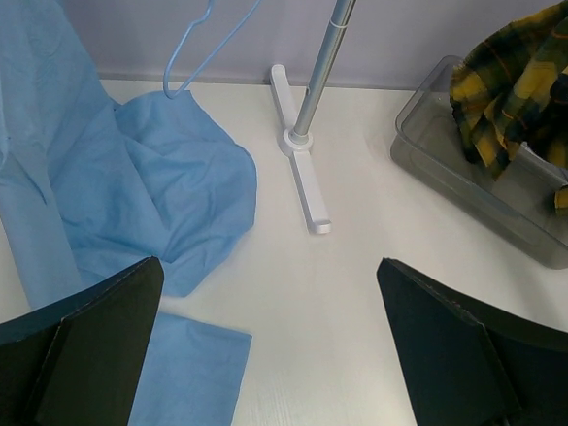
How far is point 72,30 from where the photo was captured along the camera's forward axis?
1.431 ft

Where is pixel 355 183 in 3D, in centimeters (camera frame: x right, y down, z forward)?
(13.0, -5.3, 69.0)

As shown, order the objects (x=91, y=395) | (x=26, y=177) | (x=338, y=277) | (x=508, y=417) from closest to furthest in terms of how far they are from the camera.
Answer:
(x=508, y=417) → (x=91, y=395) → (x=26, y=177) → (x=338, y=277)

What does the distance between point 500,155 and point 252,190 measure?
1.477 ft

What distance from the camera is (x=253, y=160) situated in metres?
0.663

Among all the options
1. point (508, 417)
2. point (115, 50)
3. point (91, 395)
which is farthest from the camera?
point (115, 50)

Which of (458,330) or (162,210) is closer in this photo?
(458,330)

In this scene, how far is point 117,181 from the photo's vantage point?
1.701 ft

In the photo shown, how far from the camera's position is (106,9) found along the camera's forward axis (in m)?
0.598

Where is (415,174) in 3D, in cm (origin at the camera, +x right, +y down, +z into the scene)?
(24.5, -7.3, 71.4)

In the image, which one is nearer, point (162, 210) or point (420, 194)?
point (162, 210)

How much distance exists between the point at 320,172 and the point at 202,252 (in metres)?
0.279

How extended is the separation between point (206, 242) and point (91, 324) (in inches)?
17.00

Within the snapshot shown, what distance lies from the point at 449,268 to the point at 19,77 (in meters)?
0.633

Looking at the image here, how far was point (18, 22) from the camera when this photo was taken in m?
0.271

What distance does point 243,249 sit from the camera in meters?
0.576

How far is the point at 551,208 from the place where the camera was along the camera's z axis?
77.3 cm

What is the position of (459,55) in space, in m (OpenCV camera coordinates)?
(0.378, -0.339, 0.821)

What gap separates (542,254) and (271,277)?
0.480m

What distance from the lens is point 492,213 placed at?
2.168ft

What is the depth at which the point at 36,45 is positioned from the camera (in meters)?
0.328

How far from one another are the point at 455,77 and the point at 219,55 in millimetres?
451

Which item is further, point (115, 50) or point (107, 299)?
point (115, 50)
